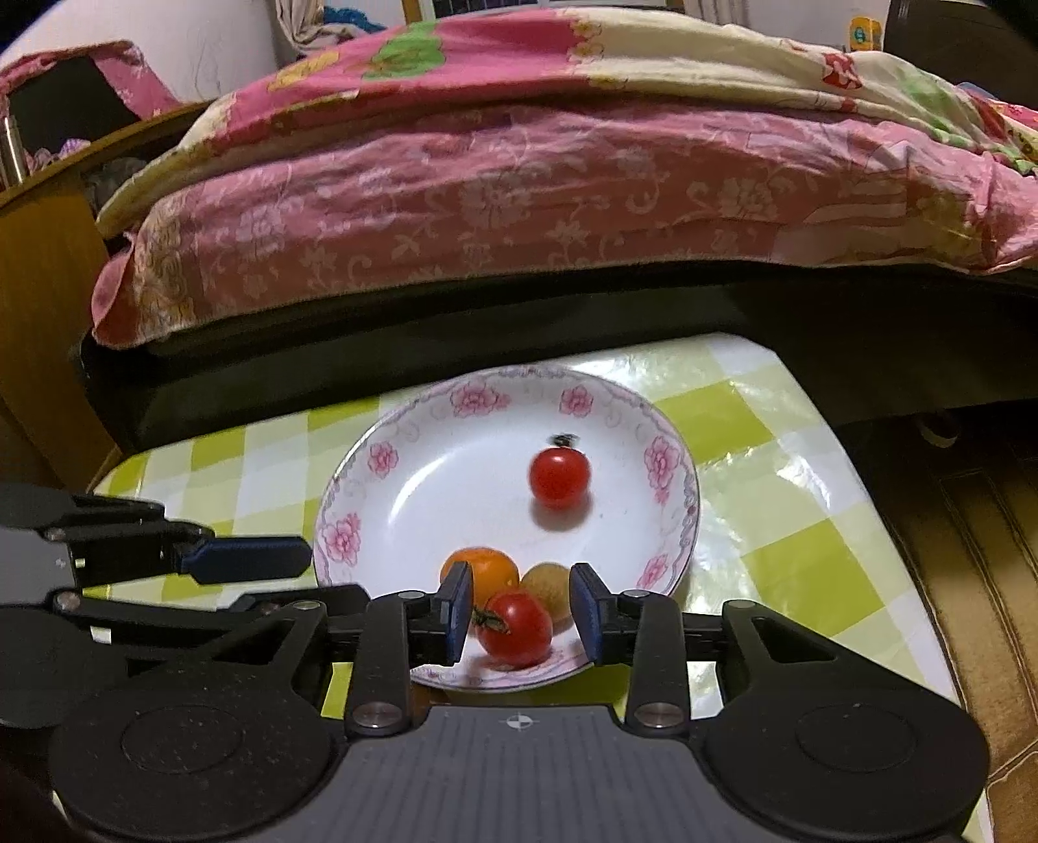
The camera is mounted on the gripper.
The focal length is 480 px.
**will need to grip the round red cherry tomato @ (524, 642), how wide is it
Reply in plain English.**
To fit around the round red cherry tomato @ (524, 642), the fingers should spread 2.7 centimeters.

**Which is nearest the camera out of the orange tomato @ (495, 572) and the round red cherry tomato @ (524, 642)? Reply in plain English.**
For the orange tomato @ (495, 572) versus the round red cherry tomato @ (524, 642), closer to the camera is the round red cherry tomato.

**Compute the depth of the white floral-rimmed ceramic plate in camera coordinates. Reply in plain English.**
From the viewpoint of this photo, the white floral-rimmed ceramic plate is 25.7 centimeters away.

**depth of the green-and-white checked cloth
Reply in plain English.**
The picture puts the green-and-white checked cloth at a depth of 20.1 centimeters.

